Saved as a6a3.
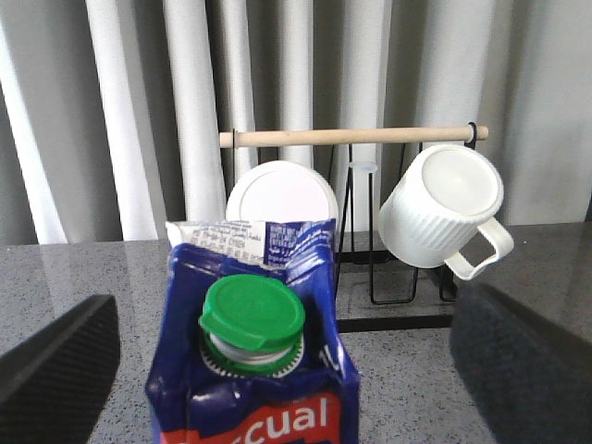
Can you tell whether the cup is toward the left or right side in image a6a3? right
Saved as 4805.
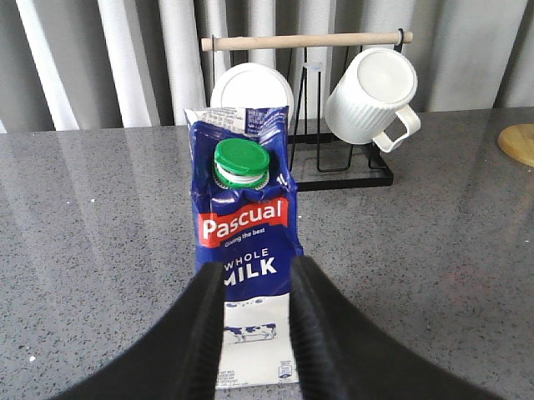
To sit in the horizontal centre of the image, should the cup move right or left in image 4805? left
